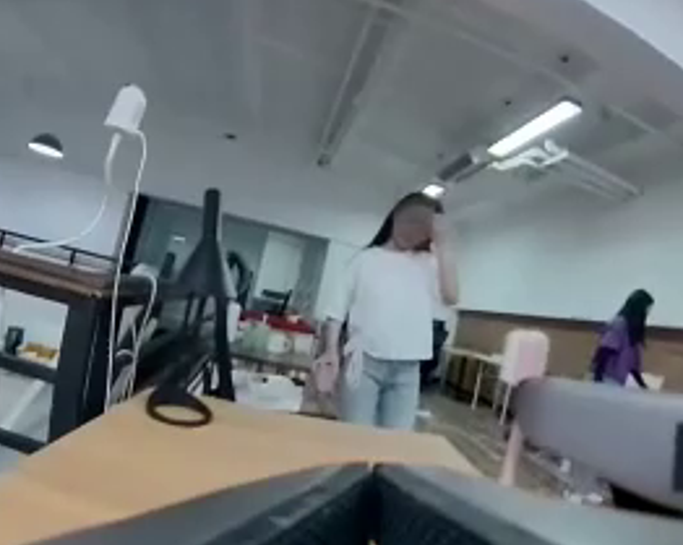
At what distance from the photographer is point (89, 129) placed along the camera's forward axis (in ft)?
16.078

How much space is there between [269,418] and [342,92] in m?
3.892

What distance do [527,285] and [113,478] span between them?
5138 mm

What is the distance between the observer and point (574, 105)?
99.29 inches

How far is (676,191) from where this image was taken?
9.623ft

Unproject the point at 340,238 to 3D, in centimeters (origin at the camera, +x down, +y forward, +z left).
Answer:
(-50.1, 578.8, 2.0)

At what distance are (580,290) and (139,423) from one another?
4.462 metres

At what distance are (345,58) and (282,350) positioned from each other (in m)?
2.995

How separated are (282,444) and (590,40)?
156.7cm

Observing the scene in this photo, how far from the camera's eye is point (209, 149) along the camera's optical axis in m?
5.460

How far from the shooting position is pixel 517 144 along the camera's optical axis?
327.6cm

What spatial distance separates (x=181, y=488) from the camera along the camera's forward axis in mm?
510

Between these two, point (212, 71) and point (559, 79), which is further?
point (212, 71)

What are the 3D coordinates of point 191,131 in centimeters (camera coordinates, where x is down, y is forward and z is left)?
(-203.8, 537.5, 218.5)

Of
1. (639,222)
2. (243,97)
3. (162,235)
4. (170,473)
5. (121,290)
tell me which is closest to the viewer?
(170,473)

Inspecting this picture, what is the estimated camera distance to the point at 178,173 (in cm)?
538.6

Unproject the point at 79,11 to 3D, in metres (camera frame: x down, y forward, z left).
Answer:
(-2.700, 3.259, 2.756)

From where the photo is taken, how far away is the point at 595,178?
335.8cm

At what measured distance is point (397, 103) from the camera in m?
4.117

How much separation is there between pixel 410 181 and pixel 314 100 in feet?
6.636

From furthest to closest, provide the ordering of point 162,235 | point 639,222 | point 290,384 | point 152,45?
point 162,235
point 152,45
point 639,222
point 290,384

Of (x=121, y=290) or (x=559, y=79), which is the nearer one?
(x=121, y=290)
